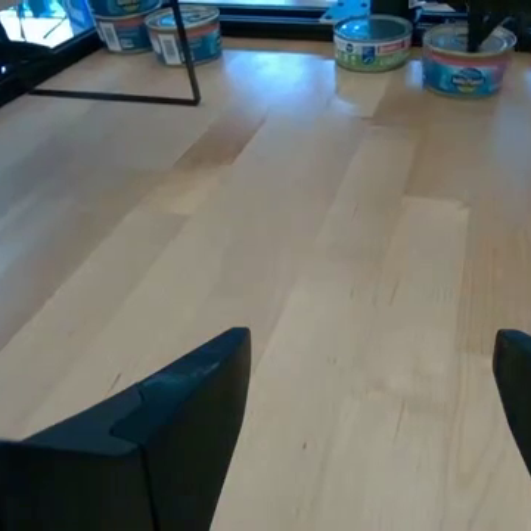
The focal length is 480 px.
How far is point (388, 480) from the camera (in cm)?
19.7
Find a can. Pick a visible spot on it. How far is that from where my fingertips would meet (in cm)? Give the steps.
Where the fingertips would meet: pixel (362, 353), depth ≈ 11.0 cm
Can: pixel (370, 36), depth ≈ 50.3 cm
Ahead = object depth - fingertip depth = 50.3 - 11.0 = 39.3 cm
Right of the fingertips ≈ 4.6 cm
Down from the fingertips ≈ -26.7 cm
Total distance = √(ahead² + right² + down²) = √(39.3² + 4.6² + (-26.7)²) = 47.7 cm
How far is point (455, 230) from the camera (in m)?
0.313
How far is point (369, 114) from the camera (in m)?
0.440
